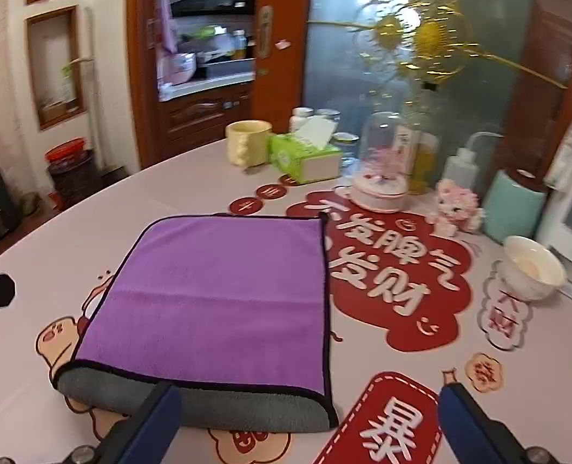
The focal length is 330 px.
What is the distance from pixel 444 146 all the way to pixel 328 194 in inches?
11.10

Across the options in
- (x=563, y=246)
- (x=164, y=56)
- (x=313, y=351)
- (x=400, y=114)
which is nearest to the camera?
(x=313, y=351)

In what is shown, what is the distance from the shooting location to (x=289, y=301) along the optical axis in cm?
39.1

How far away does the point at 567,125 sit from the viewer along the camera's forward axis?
0.440m

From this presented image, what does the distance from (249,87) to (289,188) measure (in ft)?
4.667

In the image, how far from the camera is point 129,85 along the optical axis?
1.244 meters

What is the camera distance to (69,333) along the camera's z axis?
0.338 m

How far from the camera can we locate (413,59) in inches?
24.33

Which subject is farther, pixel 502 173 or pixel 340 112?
pixel 340 112

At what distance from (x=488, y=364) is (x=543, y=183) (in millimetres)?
387

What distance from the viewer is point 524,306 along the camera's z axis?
0.397 m

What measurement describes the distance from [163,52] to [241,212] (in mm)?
1173

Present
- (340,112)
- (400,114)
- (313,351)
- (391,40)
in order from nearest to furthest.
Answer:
1. (313,351)
2. (400,114)
3. (391,40)
4. (340,112)

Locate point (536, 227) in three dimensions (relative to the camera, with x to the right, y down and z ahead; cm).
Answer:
(46.9, -3.2, 49.6)

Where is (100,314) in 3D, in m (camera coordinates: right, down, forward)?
(-0.235, 0.093, 0.360)

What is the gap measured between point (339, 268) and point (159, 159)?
1295mm

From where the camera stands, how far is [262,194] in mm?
612

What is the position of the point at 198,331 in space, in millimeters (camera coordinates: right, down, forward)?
(-99, 109, 348)

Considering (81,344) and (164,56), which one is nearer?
(81,344)

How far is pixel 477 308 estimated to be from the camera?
39.3 cm

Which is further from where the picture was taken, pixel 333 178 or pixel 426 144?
pixel 333 178

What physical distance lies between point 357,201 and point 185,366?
413mm

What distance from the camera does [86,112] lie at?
1.447 metres
